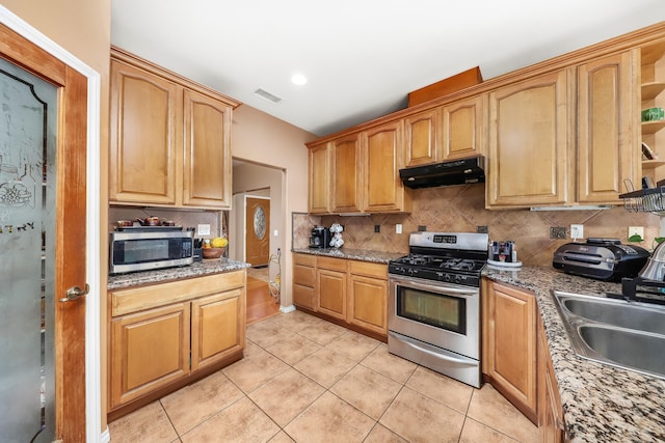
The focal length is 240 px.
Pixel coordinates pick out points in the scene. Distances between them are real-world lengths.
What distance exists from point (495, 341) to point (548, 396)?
1110mm

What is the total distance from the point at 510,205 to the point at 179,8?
2.76 meters

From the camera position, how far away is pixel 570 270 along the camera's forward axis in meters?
1.67

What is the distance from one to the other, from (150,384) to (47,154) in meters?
1.51

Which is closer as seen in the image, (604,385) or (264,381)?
(604,385)

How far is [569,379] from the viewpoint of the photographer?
593 millimetres

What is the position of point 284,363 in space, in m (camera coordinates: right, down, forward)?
(-0.43, 1.26, 2.12)

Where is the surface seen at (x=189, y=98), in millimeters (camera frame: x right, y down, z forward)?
(-1188, -1028, 1990)

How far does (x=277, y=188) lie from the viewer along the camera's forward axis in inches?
157

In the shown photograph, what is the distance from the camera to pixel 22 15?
0.90 meters

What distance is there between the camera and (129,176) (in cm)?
169

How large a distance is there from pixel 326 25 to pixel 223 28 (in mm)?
721

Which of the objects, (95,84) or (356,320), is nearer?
(95,84)

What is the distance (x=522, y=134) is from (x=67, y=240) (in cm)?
296

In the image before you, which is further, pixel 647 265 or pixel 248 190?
pixel 248 190

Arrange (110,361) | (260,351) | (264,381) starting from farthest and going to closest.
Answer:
(260,351), (264,381), (110,361)

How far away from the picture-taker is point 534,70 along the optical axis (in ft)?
6.04

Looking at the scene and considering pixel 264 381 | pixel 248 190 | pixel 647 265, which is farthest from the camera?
pixel 248 190

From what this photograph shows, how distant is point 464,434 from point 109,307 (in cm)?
227

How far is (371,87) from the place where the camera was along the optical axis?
243 cm

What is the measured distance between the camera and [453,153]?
2.24 metres

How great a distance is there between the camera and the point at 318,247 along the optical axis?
11.3 ft

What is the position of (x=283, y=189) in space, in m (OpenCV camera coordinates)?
(-0.68, -0.44, 3.28)
